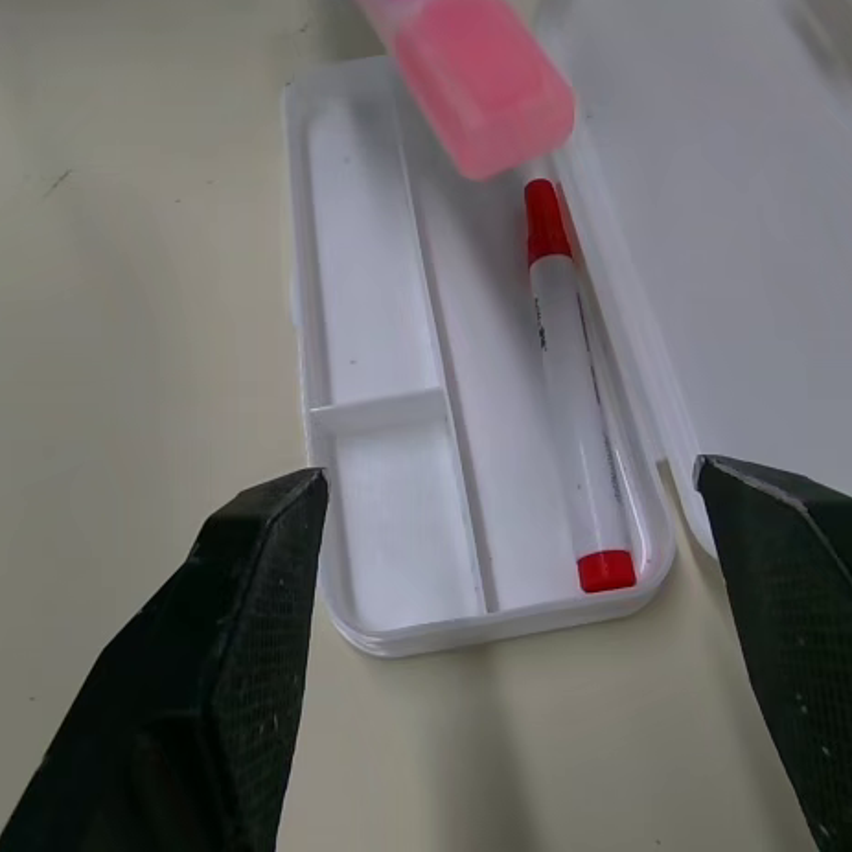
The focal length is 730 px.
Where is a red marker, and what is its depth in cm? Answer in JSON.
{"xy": [587, 466], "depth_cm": 19.2}
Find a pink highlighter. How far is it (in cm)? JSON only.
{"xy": [488, 89], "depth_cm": 14.4}
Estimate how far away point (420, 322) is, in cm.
22.3
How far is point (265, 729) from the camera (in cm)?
7.2
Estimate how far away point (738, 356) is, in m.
0.168
